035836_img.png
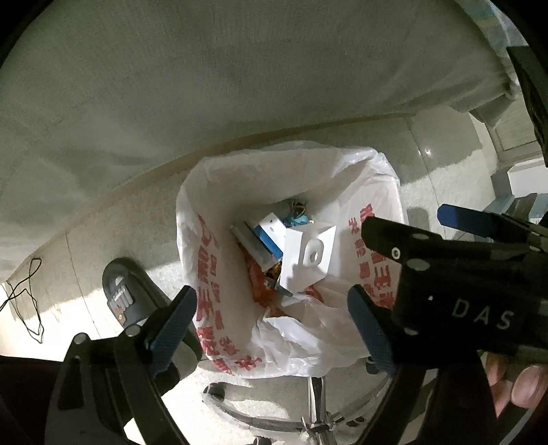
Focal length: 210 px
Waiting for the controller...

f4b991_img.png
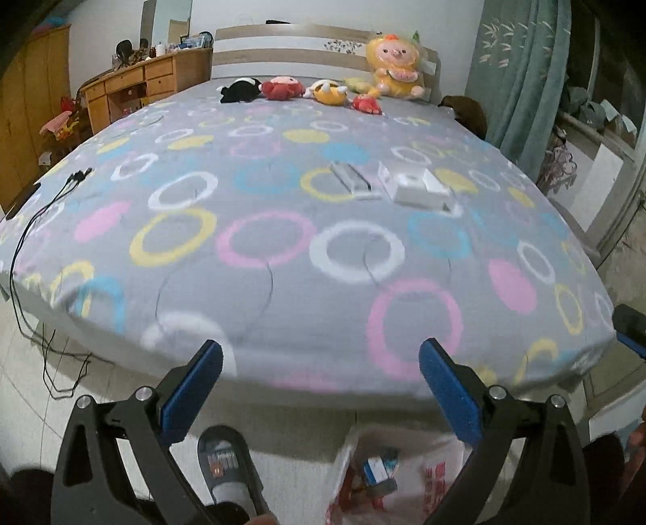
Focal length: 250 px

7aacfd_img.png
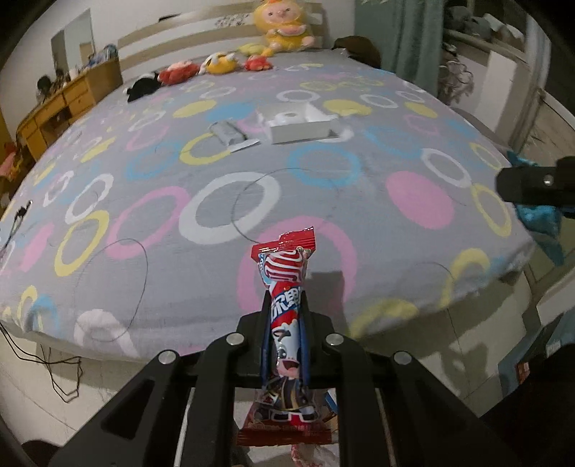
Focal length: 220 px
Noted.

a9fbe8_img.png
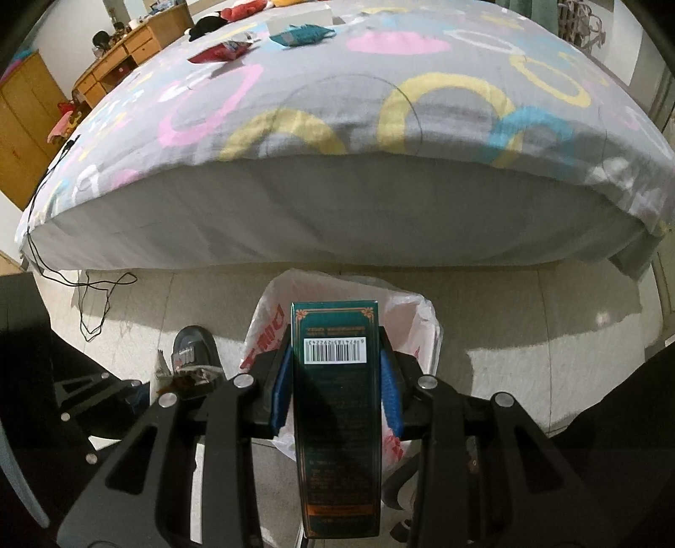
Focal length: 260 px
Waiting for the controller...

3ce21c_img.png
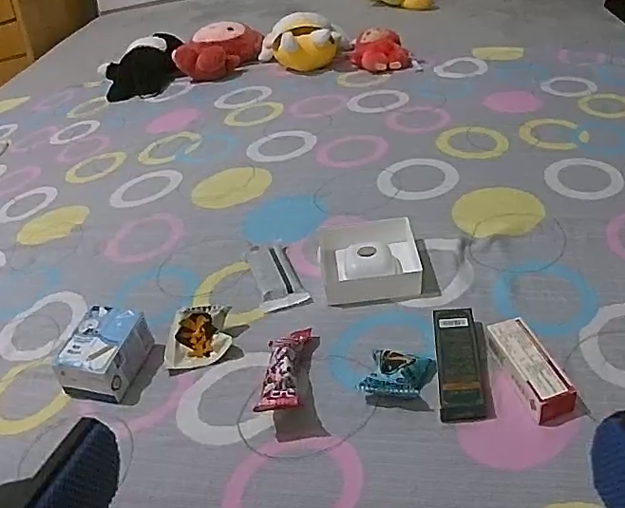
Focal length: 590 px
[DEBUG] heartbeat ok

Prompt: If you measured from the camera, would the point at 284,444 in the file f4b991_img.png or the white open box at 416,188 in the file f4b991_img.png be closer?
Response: The white open box at 416,188 in the file f4b991_img.png.

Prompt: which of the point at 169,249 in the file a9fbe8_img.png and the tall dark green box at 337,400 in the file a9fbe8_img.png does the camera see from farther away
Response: The point at 169,249 in the file a9fbe8_img.png.

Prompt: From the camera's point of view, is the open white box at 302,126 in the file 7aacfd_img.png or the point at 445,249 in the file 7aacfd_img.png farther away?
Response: The open white box at 302,126 in the file 7aacfd_img.png.

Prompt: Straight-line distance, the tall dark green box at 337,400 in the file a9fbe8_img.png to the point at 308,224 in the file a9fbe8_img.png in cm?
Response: 21.3 cm.

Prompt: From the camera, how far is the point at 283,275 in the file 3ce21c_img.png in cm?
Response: 60.2 cm.

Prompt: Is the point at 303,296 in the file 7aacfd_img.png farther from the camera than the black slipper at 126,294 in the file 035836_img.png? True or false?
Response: False.

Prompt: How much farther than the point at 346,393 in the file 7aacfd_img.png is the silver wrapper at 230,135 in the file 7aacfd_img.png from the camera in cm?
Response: 25.0 cm.

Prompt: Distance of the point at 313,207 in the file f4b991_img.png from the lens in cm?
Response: 31.2 cm.

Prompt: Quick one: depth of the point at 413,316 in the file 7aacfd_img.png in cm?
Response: 18.1 cm.

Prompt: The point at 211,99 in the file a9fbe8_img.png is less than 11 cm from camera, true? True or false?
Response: False.

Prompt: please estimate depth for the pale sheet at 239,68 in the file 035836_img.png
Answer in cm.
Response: 10.1 cm.

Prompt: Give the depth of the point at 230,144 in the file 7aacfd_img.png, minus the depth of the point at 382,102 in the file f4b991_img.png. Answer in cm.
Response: -80.6 cm.

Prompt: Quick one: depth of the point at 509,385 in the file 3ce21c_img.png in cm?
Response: 44.7 cm.

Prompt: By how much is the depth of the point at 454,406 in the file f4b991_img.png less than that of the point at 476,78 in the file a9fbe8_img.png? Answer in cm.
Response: 5.7 cm.

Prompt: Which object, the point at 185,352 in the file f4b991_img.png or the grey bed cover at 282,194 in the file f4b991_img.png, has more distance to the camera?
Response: The grey bed cover at 282,194 in the file f4b991_img.png.

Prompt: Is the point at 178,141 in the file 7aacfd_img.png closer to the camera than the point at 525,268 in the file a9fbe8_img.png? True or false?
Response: True.

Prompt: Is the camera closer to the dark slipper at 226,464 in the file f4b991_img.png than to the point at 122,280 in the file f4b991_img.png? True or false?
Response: False.

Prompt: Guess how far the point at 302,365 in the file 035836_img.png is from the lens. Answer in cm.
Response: 18.0 cm.

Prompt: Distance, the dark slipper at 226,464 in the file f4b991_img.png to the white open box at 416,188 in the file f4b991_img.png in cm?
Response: 62.8 cm.

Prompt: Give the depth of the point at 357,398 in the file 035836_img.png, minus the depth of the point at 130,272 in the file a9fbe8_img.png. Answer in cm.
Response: -28.9 cm.

